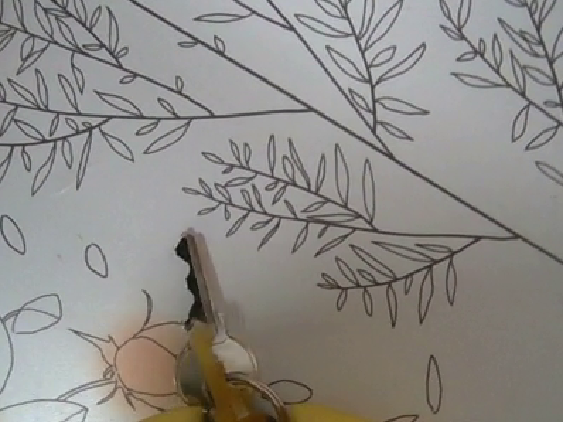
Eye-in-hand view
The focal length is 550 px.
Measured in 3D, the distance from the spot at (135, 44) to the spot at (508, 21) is 0.062 m.
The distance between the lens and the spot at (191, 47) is 0.093 m.
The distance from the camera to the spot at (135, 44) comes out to 0.093 m.
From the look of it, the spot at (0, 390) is 0.093 m from the camera.
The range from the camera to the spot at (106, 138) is 0.093 m.
